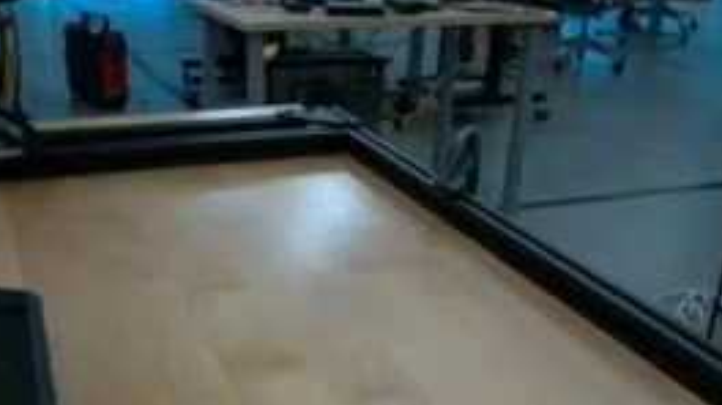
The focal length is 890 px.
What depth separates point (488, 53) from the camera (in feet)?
13.433

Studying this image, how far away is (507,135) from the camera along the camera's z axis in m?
4.005

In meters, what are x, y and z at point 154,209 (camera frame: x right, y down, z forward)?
(-0.153, 0.005, 0.645)

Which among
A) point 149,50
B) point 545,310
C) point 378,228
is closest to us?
point 545,310

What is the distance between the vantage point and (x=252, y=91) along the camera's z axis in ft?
9.377

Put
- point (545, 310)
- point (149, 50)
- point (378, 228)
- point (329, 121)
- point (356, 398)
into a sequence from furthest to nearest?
point (149, 50) > point (329, 121) > point (378, 228) > point (545, 310) > point (356, 398)

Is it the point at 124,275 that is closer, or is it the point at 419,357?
the point at 419,357

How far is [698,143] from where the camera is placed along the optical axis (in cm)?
443.5

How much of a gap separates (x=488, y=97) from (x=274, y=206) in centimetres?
363.6

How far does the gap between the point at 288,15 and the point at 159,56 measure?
1.767 m

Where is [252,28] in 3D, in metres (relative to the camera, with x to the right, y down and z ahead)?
(-0.332, -0.516, 2.721)

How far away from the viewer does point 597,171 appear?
3.938m

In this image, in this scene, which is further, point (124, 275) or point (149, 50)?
point (149, 50)

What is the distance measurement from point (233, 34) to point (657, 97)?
2913 mm

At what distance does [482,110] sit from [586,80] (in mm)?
1459

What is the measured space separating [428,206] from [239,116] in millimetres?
258

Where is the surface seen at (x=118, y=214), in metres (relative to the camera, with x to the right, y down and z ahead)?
(-0.175, 0.009, 0.629)

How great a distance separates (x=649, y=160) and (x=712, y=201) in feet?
1.721

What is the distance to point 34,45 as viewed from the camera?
4.443 meters

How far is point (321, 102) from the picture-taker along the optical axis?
349.9cm

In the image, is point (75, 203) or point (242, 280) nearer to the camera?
point (242, 280)

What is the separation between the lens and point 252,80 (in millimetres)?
2830

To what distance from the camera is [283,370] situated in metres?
0.441
